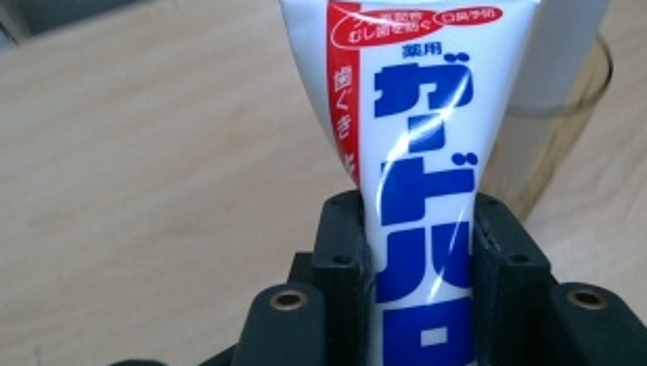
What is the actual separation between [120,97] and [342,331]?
0.316m

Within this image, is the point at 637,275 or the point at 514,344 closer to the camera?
the point at 514,344

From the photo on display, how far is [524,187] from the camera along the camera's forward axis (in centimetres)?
21.2

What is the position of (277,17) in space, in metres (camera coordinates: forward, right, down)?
(0.386, -0.037, -0.136)

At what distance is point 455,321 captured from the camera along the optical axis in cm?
8.3

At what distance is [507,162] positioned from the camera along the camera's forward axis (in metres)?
0.196

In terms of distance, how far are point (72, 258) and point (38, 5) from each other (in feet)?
4.945

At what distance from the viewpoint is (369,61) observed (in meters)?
0.085

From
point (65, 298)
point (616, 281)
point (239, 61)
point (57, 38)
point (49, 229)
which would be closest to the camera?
point (616, 281)

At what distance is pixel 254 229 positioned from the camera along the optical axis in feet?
0.878

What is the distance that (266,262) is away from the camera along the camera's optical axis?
25.4cm

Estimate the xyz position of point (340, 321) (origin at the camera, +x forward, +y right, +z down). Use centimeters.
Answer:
(7.7, 0.3, 2.4)

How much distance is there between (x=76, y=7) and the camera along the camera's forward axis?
4.749ft

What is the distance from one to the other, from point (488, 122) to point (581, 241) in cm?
20.1

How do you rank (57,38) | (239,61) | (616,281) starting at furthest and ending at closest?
(57,38), (239,61), (616,281)

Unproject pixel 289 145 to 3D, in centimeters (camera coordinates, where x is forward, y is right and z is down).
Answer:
(30.4, -2.1, -2.5)

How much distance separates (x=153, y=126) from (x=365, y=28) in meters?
0.267

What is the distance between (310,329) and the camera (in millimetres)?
64

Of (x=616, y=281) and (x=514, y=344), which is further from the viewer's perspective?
(x=616, y=281)

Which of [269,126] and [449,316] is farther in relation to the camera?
[269,126]

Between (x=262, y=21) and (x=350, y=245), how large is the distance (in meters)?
0.341

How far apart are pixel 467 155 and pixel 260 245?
0.626 feet

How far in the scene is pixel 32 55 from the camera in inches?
14.86
